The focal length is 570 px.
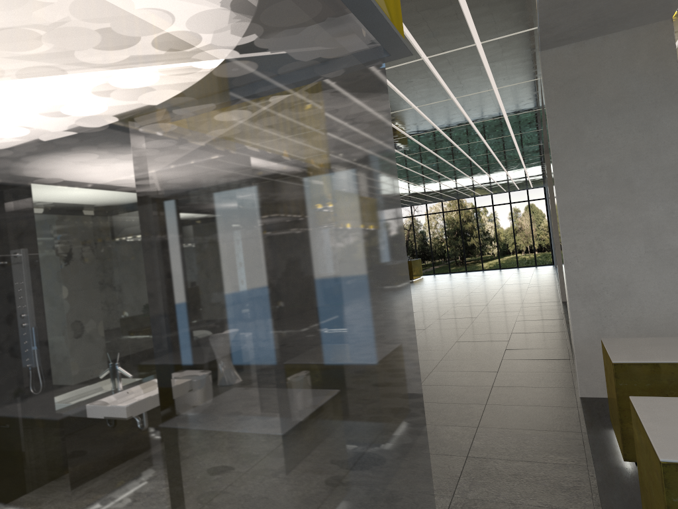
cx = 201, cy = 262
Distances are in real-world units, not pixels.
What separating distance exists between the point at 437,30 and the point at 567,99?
86.5 inches

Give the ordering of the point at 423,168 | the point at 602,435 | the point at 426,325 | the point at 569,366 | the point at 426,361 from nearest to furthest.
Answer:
the point at 602,435 < the point at 569,366 < the point at 426,361 < the point at 426,325 < the point at 423,168

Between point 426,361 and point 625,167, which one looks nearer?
point 625,167

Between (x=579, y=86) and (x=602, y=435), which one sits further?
(x=579, y=86)

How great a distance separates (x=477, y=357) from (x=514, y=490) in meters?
7.21

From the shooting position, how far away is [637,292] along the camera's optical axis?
8.27 metres

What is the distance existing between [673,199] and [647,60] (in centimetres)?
202

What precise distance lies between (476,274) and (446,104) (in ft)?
104

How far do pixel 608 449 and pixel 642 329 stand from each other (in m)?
2.71

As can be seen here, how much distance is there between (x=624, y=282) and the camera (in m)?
8.34

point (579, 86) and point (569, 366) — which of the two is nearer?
point (579, 86)

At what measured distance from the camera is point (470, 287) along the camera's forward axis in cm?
3071

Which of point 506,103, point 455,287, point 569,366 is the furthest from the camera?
point 455,287

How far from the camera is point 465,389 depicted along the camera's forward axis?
9.85 meters

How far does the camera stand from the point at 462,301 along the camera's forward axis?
23.9 m

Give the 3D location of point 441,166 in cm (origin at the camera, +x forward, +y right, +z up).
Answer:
(2464, 1049, 423)

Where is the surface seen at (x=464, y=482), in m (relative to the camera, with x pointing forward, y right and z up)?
(6.07, 2.82, -2.36)

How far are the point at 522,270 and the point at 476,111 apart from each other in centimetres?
3046

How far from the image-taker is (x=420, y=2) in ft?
25.5

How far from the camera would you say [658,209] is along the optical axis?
809 cm

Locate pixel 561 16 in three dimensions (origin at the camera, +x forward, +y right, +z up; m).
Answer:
(7.41, 4.73, 3.23)

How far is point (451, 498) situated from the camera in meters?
5.73

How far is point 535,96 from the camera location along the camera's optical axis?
13.8 metres
